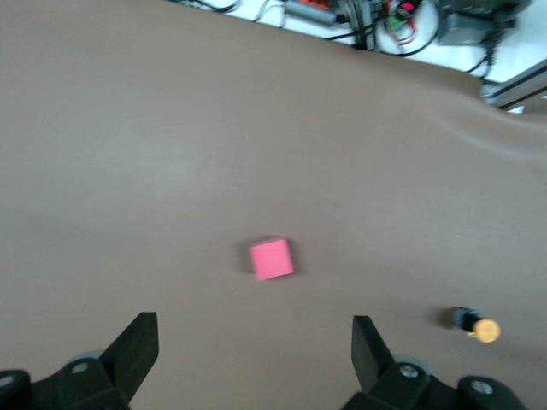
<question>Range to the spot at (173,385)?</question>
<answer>62.2 cm.</answer>
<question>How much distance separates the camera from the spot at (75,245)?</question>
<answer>62.7 cm.</answer>
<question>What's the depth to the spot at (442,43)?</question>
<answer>62.3 cm.</answer>
